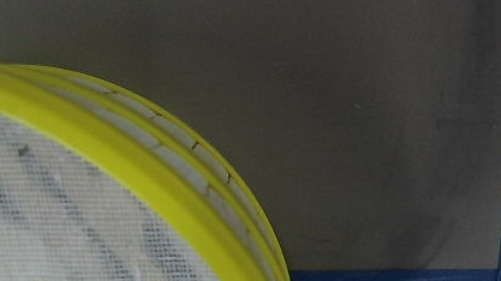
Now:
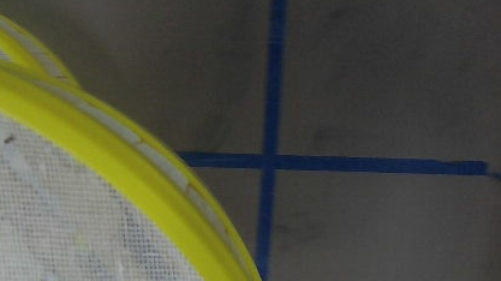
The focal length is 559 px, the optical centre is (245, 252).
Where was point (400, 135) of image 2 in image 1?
out of view
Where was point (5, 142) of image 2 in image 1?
moved
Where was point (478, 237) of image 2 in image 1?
out of view
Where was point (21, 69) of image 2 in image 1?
moved
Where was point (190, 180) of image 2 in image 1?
moved
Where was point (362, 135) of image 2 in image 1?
out of view
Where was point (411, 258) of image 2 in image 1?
out of view
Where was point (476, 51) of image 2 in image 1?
out of view
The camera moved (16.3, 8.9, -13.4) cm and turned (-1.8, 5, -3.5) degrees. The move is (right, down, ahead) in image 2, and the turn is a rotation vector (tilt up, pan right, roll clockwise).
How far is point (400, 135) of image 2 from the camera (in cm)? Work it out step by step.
Same point in image 1: out of view, so can't triangulate
Estimated depth: about 40.7 cm
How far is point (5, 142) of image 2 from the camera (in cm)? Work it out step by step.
Same point in image 1: it moved, so can't triangulate
Estimated depth: about 20.2 cm
